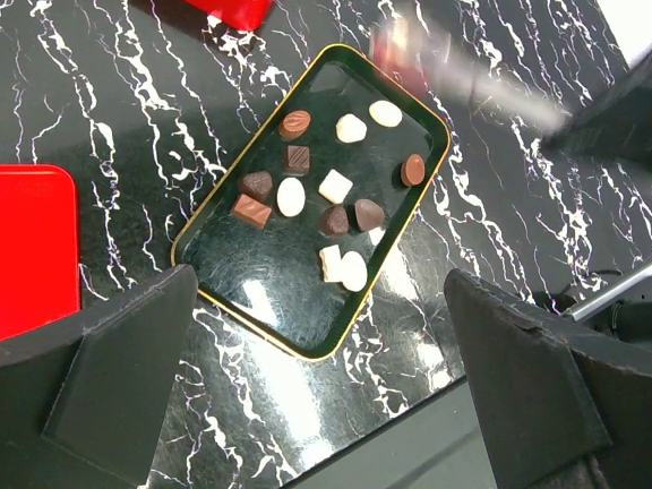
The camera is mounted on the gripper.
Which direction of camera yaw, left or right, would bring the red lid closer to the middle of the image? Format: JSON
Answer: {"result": "left"}
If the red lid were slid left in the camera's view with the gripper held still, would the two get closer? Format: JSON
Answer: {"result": "no"}
